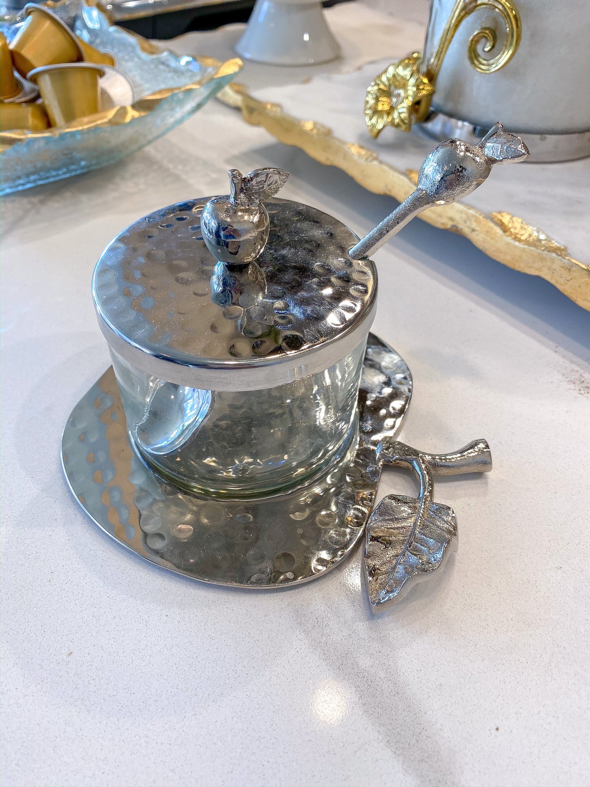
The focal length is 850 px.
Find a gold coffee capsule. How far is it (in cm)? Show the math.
Position in the image: (68, 90)
Endpoints: (29, 79), (99, 91)
Size in the image = √((99 - 29)² + (91 - 79)²) = 71 px
Physical size ≈ 3.8 cm
Depth = focal length · physical size / size in the image = 850 · 3.8 / 71 = 45.5 cm
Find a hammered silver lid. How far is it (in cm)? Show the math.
Position in the image: (234, 302)
Endpoints: (94, 302), (375, 297)
Size in the image = √((375 - 94)² + (302 - 297)²) = 281 px
Physical size ≈ 8.8 cm
Depth = focal length · physical size / size in the image = 850 · 8.8 / 281 = 26.6 cm
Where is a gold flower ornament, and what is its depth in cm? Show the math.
Position in the image: (398, 96)
Endpoints: (370, 134), (421, 56)
Size in the image = √((421 - 370)² + (134 - 56)²) = 93 px
Physical size ≈ 4.8 cm
Depth = focal length · physical size / size in the image = 850 · 4.8 / 93 = 43.9 cm
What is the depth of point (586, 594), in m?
0.283
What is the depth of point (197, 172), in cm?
50.6
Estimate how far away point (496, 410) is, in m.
0.344
